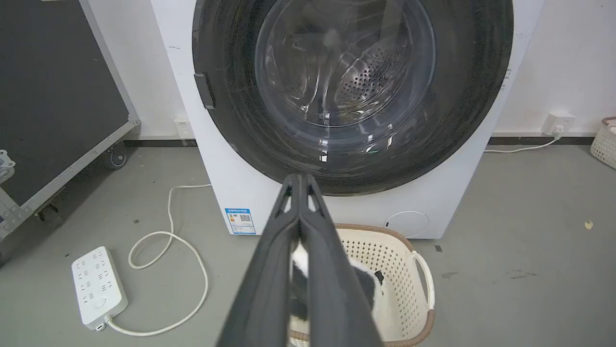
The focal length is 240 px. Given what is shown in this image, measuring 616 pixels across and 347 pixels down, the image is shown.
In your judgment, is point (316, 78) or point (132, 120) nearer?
point (316, 78)

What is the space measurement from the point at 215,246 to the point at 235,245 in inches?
2.38

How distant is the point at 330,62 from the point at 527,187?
0.91 m

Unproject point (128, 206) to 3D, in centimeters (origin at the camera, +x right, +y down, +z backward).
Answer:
(-66.6, 9.4, -84.0)

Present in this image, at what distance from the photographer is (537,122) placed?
38.34 inches

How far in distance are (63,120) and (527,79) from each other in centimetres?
169.8

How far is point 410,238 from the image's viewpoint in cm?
66.9

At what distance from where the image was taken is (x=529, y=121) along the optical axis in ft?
3.19

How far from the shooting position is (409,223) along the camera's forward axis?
622 millimetres

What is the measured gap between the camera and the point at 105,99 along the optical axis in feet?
3.03

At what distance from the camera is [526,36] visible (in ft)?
1.16

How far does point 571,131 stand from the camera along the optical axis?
97.4cm

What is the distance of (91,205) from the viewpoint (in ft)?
2.81

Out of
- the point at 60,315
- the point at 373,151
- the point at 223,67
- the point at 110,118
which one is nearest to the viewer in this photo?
the point at 223,67

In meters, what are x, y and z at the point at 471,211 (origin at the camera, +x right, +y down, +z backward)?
(0.543, 0.100, -0.772)

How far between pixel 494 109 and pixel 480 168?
24.05 inches

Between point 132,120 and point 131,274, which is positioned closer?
point 131,274

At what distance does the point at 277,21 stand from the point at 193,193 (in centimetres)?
70.1

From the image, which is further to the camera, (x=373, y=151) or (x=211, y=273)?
(x=211, y=273)

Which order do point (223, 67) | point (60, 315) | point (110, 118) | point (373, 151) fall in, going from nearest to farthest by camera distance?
1. point (223, 67)
2. point (373, 151)
3. point (60, 315)
4. point (110, 118)

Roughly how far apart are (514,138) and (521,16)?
900 millimetres

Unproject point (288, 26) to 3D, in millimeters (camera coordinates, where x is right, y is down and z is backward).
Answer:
(-36, -261, -389)

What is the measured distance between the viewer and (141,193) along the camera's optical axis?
900 mm
